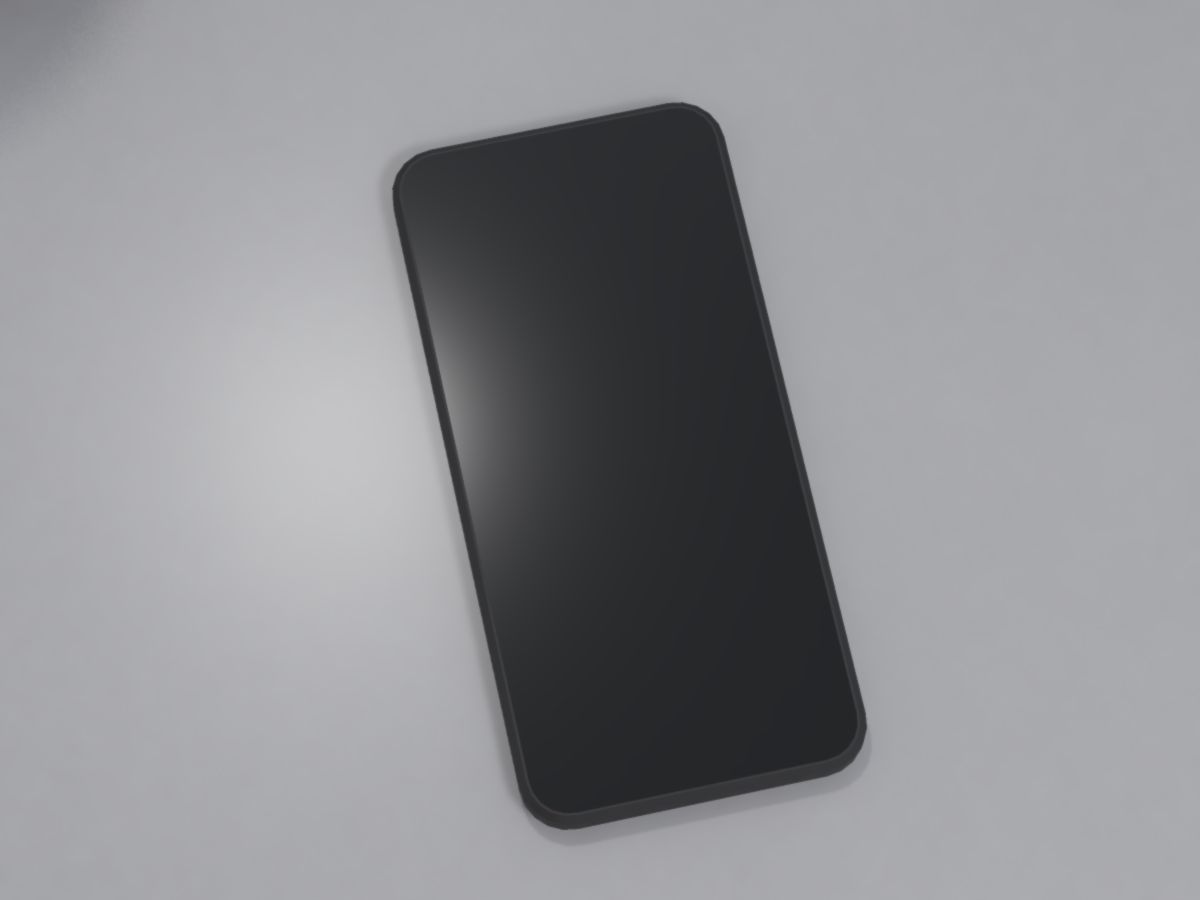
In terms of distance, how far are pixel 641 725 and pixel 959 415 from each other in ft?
0.31

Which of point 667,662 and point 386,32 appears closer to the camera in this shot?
point 667,662

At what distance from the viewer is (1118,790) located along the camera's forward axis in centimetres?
76.6

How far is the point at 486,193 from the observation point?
79.3 cm

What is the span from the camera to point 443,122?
2.647 feet

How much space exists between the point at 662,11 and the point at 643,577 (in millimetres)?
128

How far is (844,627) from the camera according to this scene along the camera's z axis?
2.521 feet

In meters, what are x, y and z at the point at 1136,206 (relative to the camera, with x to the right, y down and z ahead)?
(0.113, -0.051, 0.804)

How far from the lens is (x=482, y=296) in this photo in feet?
2.58

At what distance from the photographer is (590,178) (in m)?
0.80

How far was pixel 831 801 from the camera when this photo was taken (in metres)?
0.76

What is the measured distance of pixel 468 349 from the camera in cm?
78.3

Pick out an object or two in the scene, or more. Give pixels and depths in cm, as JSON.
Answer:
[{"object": "phone", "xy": [626, 467], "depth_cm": 77.6}]

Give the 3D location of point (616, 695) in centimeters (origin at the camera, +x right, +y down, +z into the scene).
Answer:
(0.3, 4.9, 76.2)

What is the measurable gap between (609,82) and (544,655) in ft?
0.42

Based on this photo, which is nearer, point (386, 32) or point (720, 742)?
point (720, 742)
